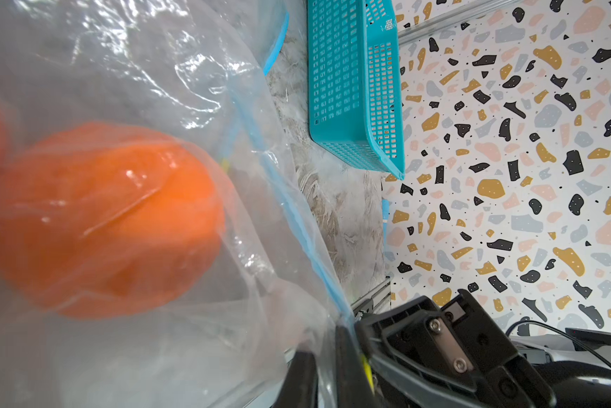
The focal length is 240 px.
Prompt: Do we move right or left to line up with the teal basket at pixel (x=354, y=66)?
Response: right

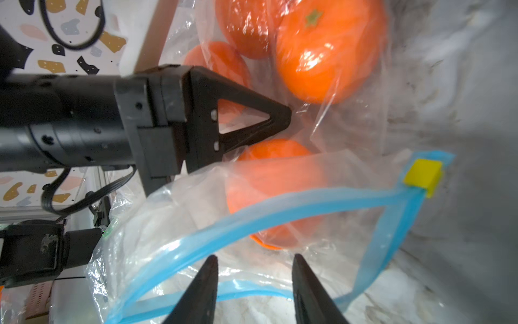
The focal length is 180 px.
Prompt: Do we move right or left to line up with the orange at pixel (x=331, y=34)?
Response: right

